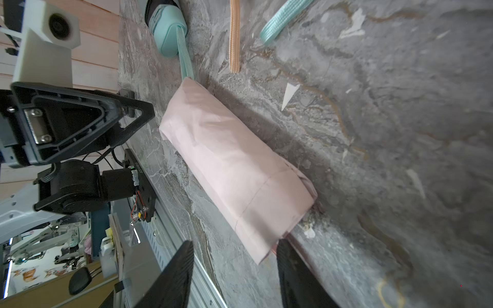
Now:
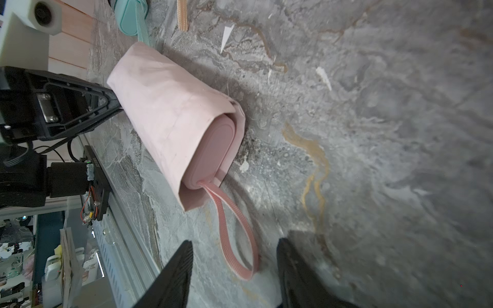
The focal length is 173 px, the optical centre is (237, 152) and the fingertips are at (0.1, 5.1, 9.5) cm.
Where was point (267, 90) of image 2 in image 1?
[341, 170]
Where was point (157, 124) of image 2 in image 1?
[229, 191]
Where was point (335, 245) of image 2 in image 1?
out of view
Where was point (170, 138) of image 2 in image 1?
[247, 213]
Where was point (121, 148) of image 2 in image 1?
[166, 164]
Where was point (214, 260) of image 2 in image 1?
[274, 300]
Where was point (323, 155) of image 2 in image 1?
[408, 258]
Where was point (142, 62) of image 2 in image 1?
[199, 115]
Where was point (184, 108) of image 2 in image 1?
[260, 191]
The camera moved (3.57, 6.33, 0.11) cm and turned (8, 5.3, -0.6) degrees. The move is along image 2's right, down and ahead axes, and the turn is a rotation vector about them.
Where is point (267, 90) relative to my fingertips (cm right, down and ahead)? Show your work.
In image 1: (341, 170)
Lens distortion: small
Without the rotation = (341, 170) rotated by (-8, -5.3, 0.6) degrees = (322, 194)
Disparity in y = 194 - 90 = 104 px
Pixels from centre = 194 - 152 = 42 px
Depth = (focal length * move down - pixels from centre * move ahead) / disparity = (173 * 6.33 - 42 * 0.11) / 104 = (1095.09 - 4.62) / 104 = 1090.47 / 104 = 10.5 cm
Right of the camera ~ 1.9 cm
Down from the camera ~ -3.6 cm
Offset = (right, down, depth) - fingertips = (1.9, -3.6, 10.5) - (0.1, 5.1, 9.5) = (1.8, -8.7, 1.0) cm
Is that point where the fingertips would close? no
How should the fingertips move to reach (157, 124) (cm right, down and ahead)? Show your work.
In image 1: (229, 191)
Lens distortion: small
Without the rotation = (229, 191) rotated by (-8, -5.3, 0.6) degrees = (212, 218)
Disparity in y = 218 - 124 = 94 px
Pixels from centre = 218 - 152 = 66 px
Depth = (focal length * move down - pixels from centre * move ahead) / disparity = (173 * 6.33 - 66 * 0.11) / 94 = (1095.09 - 7.26) / 94 = 1087.83 / 94 = 11.6 cm
Right of the camera ~ -5.4 cm
Down from the camera ~ -1.7 cm
Offset = (right, down, depth) - fingertips = (-5.4, -1.7, 11.6) - (0.1, 5.1, 9.5) = (-5.5, -6.8, 2.1) cm
Is that point where the fingertips would close? no
